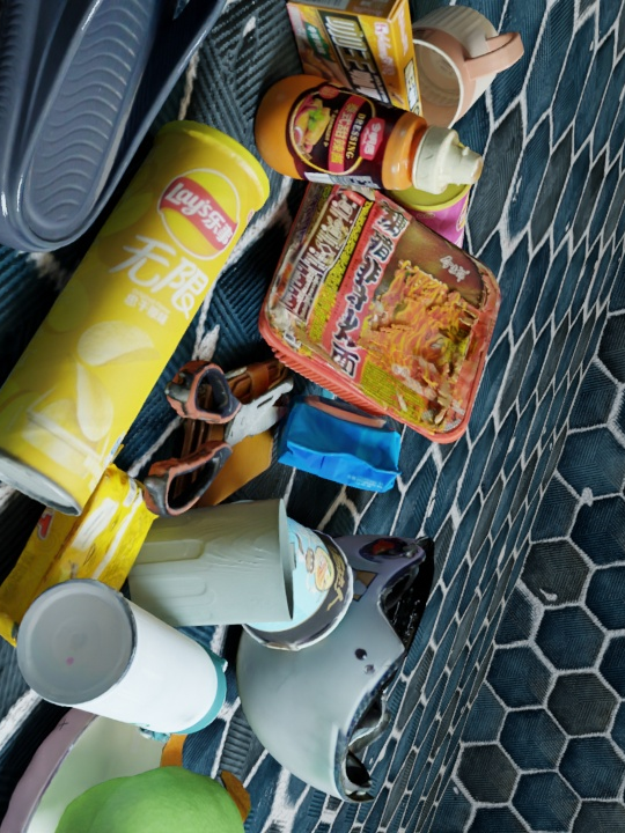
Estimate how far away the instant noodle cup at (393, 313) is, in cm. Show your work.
Opposite edges: (279, 259), (487, 355)
Real size across the line of sight ≈ 17.5 cm
Apparent size = √((487 − 279)² + (355 − 259)²) = 229 px
Focal length ≈ 1060 px
Depth = focal length × real size / apparent size = 1060 × 17.5 / 229 = 81.0 cm
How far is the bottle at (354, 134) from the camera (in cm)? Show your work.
Opposite edges: (261, 99), (476, 181)
Real size across the line of sight ≈ 14.9 cm
Apparent size = √((476 − 261)² + (181 − 99)²) = 230 px
Depth = focal length × real size / apparent size = 1060 × 14.9 / 230 = 68.7 cm
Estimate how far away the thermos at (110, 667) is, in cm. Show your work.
Opposite edges: (23, 616), (218, 714)
Real size across the line of sight ≈ 13.4 cm
Apparent size = √((218 − 23)² + (714 − 616)²) = 218 px
Depth = focal length × real size / apparent size = 1060 × 13.4 / 218 = 65.2 cm
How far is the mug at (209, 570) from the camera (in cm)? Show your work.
Opposite edges: (128, 576), (290, 576)
Real size across the line of sight ≈ 11.4 cm
Apparent size = 290 − 128 = 162 px
Depth = focal length × real size / apparent size = 1060 × 11.4 / 162 = 74.6 cm
